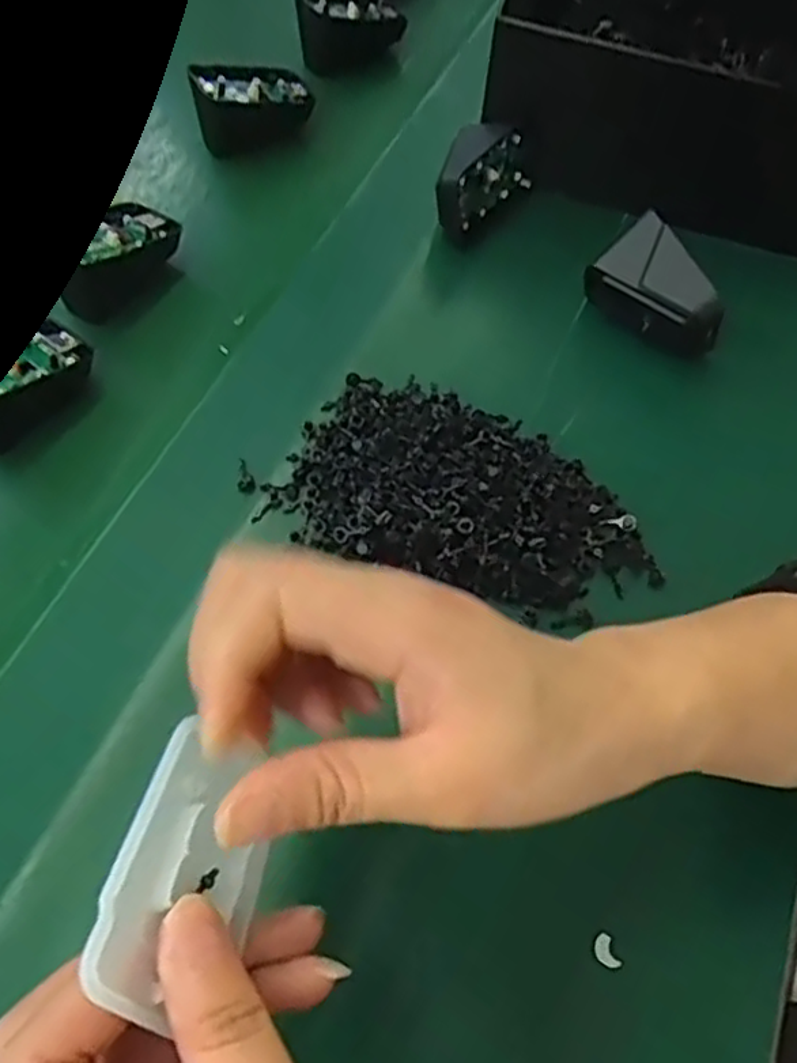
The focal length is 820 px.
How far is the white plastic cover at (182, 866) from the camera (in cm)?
19.8
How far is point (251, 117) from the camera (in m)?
0.473
